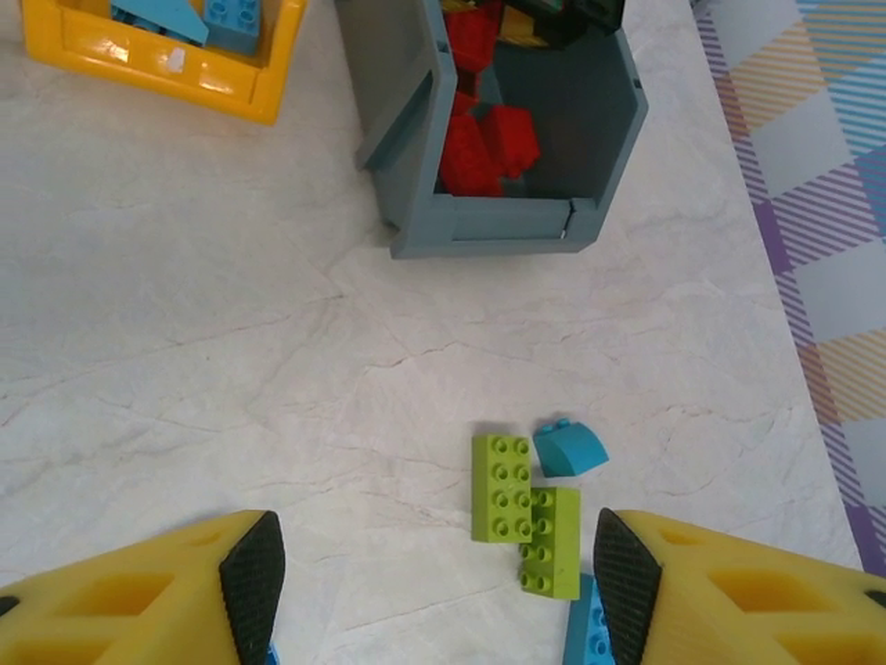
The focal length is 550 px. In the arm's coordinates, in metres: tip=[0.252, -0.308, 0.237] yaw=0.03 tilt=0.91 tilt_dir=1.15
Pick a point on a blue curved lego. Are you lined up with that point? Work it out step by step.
Blue curved lego: at (569, 448)
Spot straight below the gripper: (226, 531)
Offset right in the picture ≈ 0.201 m
Offset up in the picture ≈ 0.049 m
Picture right, in the arm's axes = (cos(yaw), sin(yaw)) = (cos(0.03), sin(0.03)) = (1.000, 0.030)
Picture up, in the arm's axes = (-sin(yaw), cos(yaw)) = (-0.030, 1.000)
Move = offset right · picture right + offset up · picture up = 0.201 · (1.000, 0.030) + 0.049 · (-0.030, 1.000) = (0.200, 0.055) m
New position = tip + move = (0.252, -0.308) + (0.200, 0.055) = (0.452, -0.253) m
Distance to move = √(0.200² + 0.055²) = 0.207 m
Lined up (within 0.02 m)? 0.207 ≥ 0.02, so no
